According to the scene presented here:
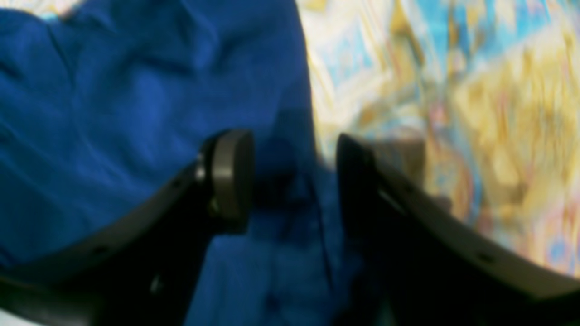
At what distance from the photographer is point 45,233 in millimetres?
172

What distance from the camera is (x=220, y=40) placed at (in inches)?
6.05

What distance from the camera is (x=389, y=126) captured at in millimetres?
154

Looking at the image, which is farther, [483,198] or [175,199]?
[483,198]

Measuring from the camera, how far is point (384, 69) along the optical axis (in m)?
0.150

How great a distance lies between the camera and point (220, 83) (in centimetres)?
15.8

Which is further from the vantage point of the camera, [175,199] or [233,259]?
[233,259]

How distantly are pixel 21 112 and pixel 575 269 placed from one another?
0.384 m

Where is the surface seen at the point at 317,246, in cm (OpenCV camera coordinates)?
(1.7, 5.1, 15.4)

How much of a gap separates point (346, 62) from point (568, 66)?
0.130m

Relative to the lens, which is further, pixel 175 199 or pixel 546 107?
pixel 546 107

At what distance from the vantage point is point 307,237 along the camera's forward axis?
15.3 cm

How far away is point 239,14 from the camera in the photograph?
15.1 centimetres

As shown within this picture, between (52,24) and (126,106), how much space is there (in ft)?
0.232

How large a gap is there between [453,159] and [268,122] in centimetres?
11.8

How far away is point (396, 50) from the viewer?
0.148 m

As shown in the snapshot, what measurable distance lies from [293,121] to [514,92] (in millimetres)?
133

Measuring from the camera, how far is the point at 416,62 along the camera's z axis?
0.486ft

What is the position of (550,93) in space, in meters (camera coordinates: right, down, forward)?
(0.155, -0.042, 0.146)

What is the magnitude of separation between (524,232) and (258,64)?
0.199m

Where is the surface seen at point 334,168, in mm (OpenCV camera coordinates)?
(28, 3, 158)
